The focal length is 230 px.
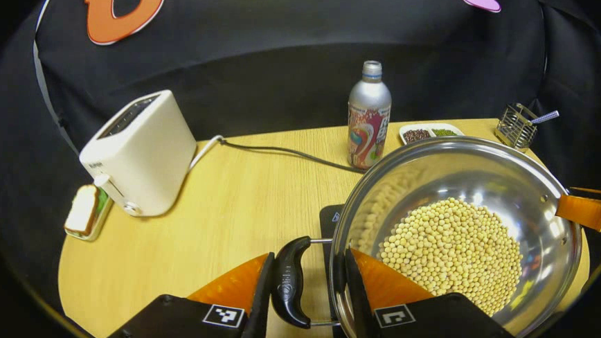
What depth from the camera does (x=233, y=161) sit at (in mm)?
407

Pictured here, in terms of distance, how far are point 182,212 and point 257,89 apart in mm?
359

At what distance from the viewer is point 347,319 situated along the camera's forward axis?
0.097 m

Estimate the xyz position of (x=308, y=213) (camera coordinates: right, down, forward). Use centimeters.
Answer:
(1.1, 7.1, 30.2)

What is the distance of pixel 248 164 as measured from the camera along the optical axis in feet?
1.295

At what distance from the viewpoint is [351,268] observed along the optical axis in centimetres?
11.7

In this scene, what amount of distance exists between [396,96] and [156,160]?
0.575m

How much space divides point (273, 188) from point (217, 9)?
0.462 meters

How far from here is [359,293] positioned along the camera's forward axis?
0.297ft

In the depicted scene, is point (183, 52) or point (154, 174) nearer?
point (154, 174)

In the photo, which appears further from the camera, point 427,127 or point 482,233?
point 427,127

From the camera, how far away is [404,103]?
53.4cm

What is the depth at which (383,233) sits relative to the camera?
19.7cm

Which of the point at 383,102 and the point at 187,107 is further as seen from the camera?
the point at 187,107

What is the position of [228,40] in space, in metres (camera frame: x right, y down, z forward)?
(-0.170, -0.327, 0.405)

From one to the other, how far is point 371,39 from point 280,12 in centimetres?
23.0

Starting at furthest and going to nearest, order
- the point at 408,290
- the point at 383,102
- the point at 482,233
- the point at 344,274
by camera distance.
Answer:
1. the point at 383,102
2. the point at 482,233
3. the point at 344,274
4. the point at 408,290

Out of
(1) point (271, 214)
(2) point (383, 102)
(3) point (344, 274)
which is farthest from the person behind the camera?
(1) point (271, 214)

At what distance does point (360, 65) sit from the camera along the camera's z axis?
0.486 m

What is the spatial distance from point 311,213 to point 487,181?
234mm

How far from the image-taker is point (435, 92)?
1.630 feet

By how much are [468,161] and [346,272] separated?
185 millimetres

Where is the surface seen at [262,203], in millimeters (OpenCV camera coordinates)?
(-57, 58, 325)
